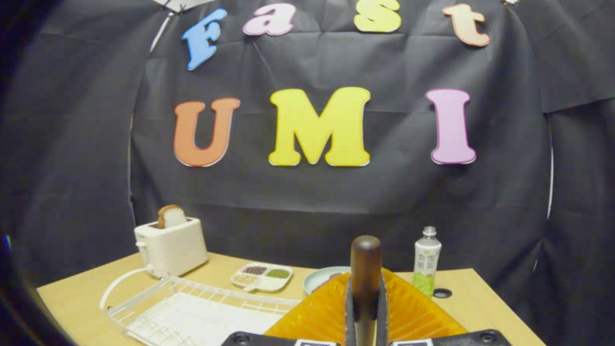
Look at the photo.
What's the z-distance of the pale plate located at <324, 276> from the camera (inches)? The distance from the camera to the pale plate located at <324, 276> is 25.0 in.
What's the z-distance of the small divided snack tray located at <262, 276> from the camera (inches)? The distance from the camera to the small divided snack tray located at <262, 276> is 25.1 in.
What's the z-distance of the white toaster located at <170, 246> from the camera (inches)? The distance from the camera to the white toaster located at <170, 246> is 22.6 in.
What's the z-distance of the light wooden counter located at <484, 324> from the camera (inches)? The distance from the camera to the light wooden counter located at <484, 324> is 11.9 in.
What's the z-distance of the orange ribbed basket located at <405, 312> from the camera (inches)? The distance from the camera to the orange ribbed basket located at <405, 312> is 3.0 in.
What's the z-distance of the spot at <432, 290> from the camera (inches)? The distance from the camera to the spot at <432, 290> is 18.6 in.
